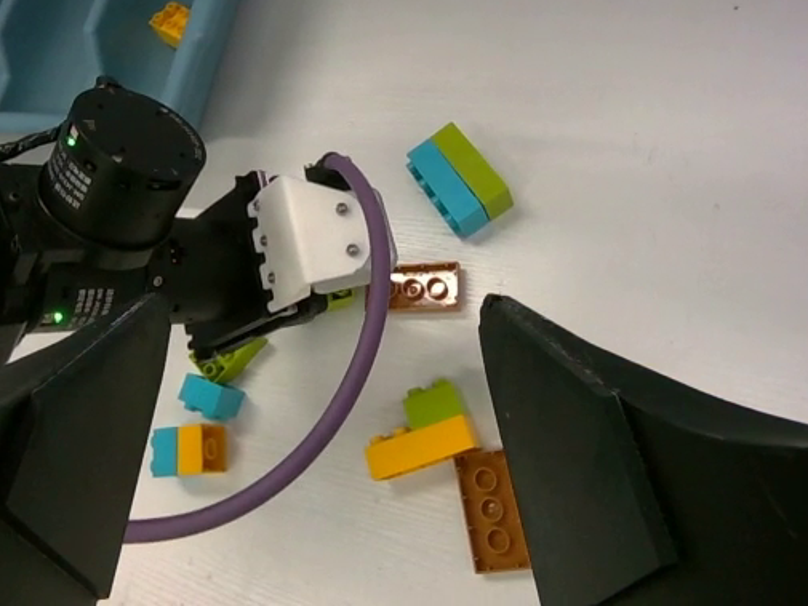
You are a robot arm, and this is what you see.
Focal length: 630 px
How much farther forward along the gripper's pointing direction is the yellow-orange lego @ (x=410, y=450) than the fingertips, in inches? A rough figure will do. 2 inches
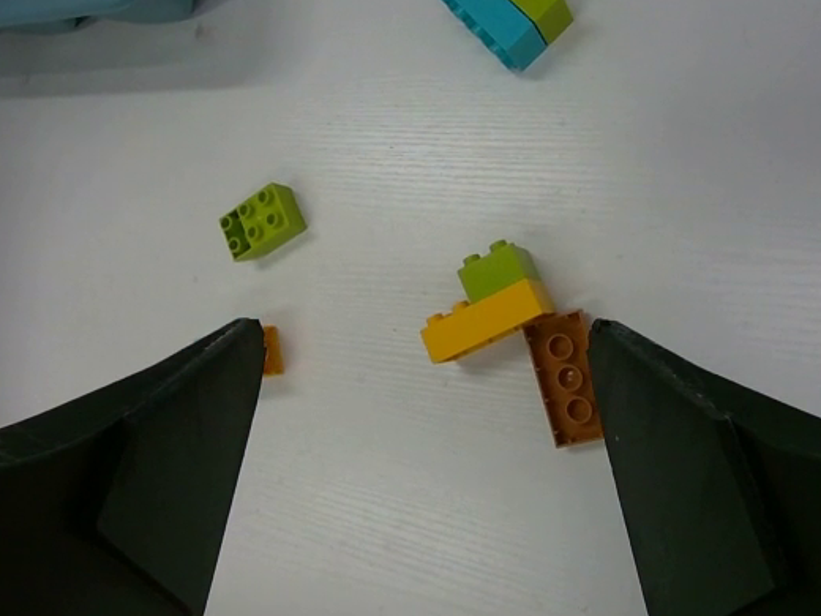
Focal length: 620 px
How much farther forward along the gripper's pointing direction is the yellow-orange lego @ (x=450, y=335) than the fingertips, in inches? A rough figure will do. 4 inches
